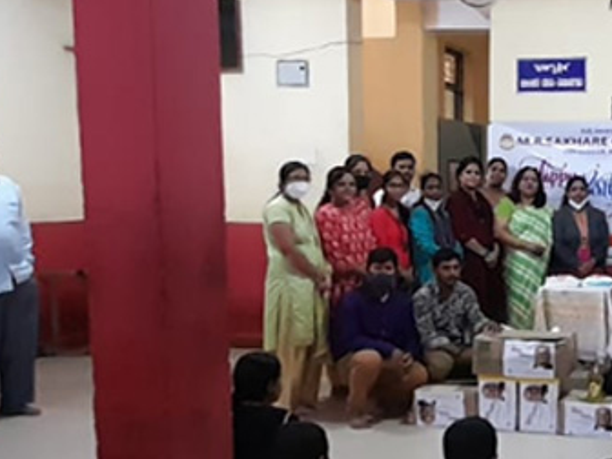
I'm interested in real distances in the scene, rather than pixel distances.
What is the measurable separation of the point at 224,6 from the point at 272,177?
136 centimetres

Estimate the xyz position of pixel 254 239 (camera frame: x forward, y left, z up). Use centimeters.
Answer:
(680, 38, -8)

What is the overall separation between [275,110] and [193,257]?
4.50 metres

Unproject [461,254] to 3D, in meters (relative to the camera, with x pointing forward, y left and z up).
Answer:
(5.64, -0.99, -0.16)

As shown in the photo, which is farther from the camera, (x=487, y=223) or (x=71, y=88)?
(x=71, y=88)

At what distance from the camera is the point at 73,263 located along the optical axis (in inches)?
277

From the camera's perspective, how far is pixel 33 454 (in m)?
4.35

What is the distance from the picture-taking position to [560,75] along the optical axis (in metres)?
7.01

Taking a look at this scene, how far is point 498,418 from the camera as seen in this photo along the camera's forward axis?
14.8 feet

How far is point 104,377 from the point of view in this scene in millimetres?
2598

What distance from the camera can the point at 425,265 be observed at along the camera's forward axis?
217 inches

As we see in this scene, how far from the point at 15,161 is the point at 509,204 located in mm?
3600

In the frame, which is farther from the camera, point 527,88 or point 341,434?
point 527,88

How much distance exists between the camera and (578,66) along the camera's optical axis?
22.8 ft

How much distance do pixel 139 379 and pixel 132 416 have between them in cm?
11

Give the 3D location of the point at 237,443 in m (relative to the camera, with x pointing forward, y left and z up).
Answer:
(2.97, 0.22, -0.70)

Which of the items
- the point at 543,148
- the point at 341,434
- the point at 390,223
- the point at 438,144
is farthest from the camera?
the point at 438,144

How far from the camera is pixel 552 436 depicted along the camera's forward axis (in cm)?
437

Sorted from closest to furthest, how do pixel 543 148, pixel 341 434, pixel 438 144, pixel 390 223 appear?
1. pixel 341 434
2. pixel 390 223
3. pixel 543 148
4. pixel 438 144

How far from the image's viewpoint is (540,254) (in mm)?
5769

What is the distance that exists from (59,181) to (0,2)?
137cm

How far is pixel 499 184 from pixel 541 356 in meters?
2.08
